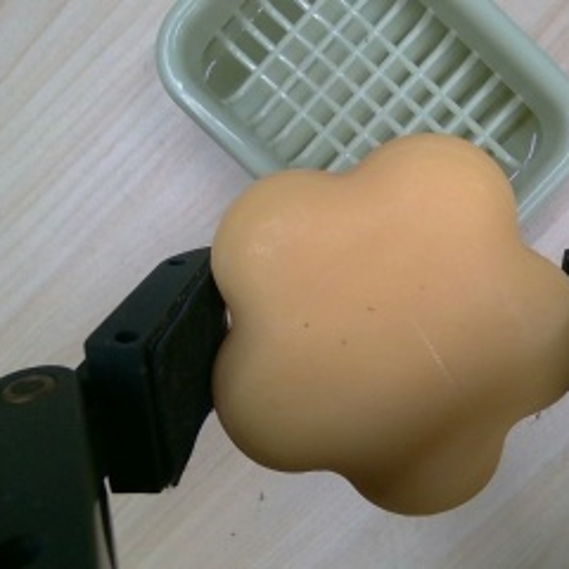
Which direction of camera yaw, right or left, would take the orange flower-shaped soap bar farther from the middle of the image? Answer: left
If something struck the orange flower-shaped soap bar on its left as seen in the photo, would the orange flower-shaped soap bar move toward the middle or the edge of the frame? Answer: the edge
